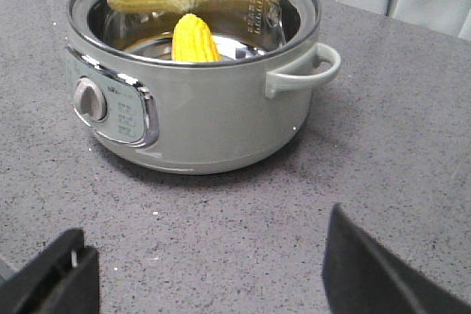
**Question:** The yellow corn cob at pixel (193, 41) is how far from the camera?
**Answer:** 475 mm

